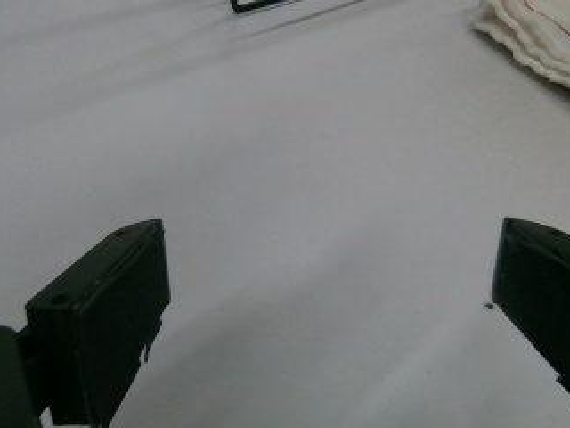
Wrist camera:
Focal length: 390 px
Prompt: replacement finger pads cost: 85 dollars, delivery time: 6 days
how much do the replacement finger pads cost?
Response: the replacement finger pads cost 85 dollars.

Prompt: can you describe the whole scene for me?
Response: a pale, mostly empty surface fills the view, with two dark gripper fingers reaching in from the left and right. a folded cream cloth sits in the top right corner, and a bit of black wire or thin frame pokes in at the top edge. soft shadows fall across the surface.

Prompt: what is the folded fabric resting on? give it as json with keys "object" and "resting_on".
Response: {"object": "folded fabric", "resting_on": "pale flat surface"}

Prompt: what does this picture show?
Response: it shows a robot gripper's view of a mostly bare whitish surface, with a folded cloth and part of a thin black frame at the edges.

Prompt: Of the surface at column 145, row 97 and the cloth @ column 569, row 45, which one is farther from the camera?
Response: The cloth @ column 569, row 45.

